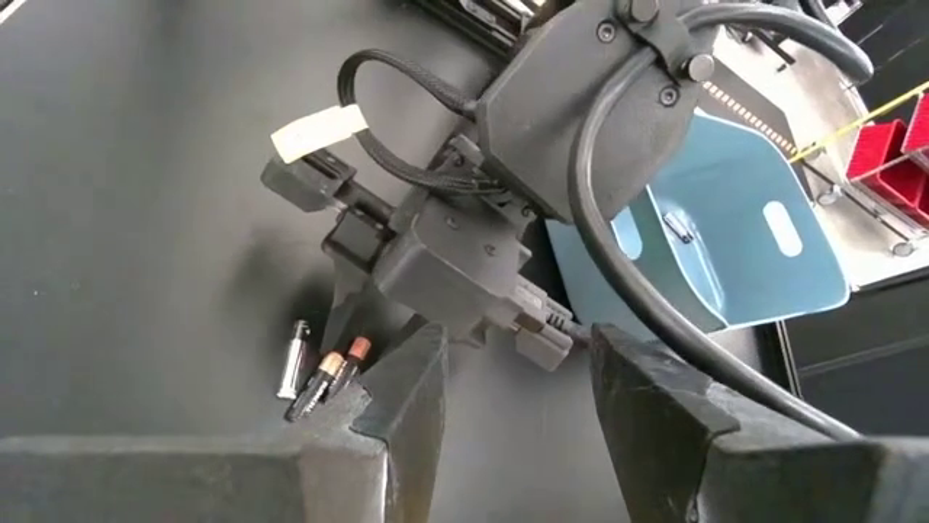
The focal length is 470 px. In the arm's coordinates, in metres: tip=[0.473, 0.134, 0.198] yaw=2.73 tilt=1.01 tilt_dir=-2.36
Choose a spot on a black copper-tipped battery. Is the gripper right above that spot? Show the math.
Black copper-tipped battery: at (359, 343)
Going straight down, the gripper lands at: (309, 458)
Offset right in the picture ≈ 0.010 m
Offset up in the picture ≈ 0.057 m
Picture right, in the arm's axes = (cos(yaw), sin(yaw)) = (cos(2.73), sin(2.73)) = (-0.916, 0.400)
Picture up, in the arm's axes = (-sin(yaw), cos(yaw)) = (-0.400, -0.916)
Move = offset right * picture right + offset up * picture up = 0.010 * (-0.916, 0.400) + 0.057 * (-0.400, -0.916) = (-0.032, -0.048) m
New position = tip + move = (0.473, 0.134) + (-0.032, -0.048) = (0.441, 0.086) m
Distance to move = sqrt((-0.032)^2 + (-0.048)^2) = 0.058 m
Lined up (within 0.02 m)? 0.058 >= 0.02, so no
